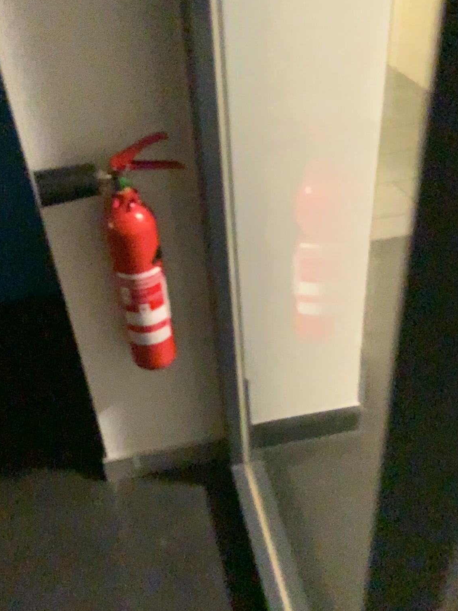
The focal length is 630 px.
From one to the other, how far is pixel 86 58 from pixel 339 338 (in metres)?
0.92

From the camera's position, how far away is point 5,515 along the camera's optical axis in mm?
1628

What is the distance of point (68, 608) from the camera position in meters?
1.42

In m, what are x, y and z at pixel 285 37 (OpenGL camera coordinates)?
(0.10, 0.49, -1.13)

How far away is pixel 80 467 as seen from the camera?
175cm

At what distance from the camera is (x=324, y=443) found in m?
1.81

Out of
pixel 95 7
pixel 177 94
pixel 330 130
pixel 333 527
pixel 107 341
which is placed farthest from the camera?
pixel 333 527

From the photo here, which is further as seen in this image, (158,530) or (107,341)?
(158,530)

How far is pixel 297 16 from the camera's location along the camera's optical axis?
112cm

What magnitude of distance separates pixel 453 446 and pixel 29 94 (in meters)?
0.98

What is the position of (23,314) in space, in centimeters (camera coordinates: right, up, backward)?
(-77, -3, -233)

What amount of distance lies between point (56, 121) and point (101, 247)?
0.85ft

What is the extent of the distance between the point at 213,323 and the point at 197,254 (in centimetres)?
19

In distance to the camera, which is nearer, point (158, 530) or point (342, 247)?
point (342, 247)

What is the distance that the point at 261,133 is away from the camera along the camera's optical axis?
4.06 feet

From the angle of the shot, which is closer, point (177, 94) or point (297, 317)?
point (177, 94)

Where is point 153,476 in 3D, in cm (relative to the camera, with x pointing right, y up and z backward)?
(-21, -46, -171)

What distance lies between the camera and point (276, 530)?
59.4 inches

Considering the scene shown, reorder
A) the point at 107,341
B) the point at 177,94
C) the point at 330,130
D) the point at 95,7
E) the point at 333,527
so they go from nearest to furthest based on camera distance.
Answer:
the point at 95,7
the point at 177,94
the point at 330,130
the point at 107,341
the point at 333,527

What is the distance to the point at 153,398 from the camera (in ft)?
5.18

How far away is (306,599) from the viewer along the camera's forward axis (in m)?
1.36

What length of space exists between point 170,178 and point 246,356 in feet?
1.53

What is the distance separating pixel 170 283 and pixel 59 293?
274 mm
